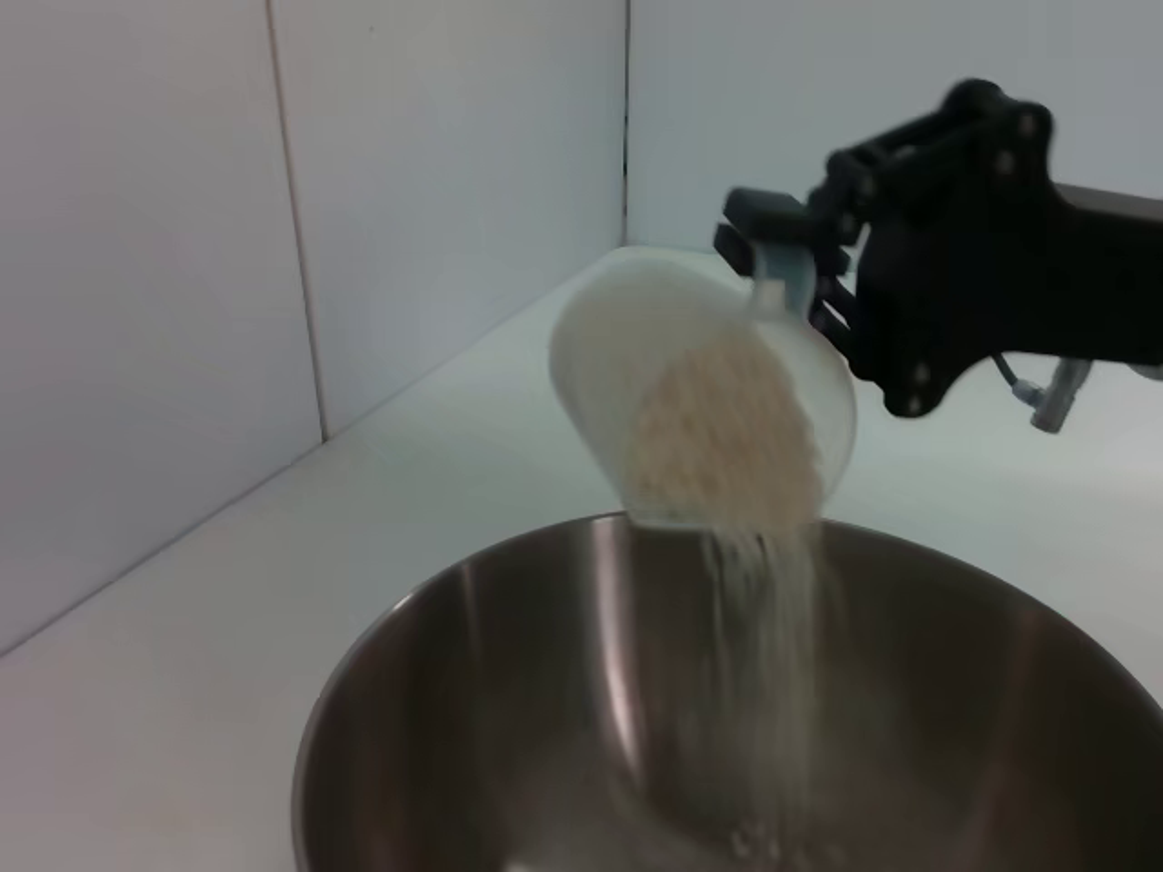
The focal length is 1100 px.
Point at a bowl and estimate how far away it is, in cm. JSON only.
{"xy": [527, 722], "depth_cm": 36.8}
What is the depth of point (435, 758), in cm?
33.6
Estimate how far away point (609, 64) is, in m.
0.826
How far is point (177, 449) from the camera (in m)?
0.511
